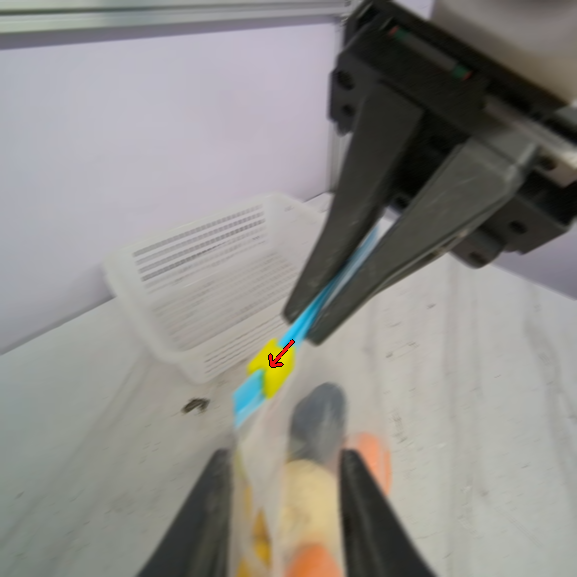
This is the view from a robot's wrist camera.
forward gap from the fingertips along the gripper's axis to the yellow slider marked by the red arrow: 2.6 centimetres
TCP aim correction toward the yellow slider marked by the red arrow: left by 0.4 centimetres, up by 1.3 centimetres
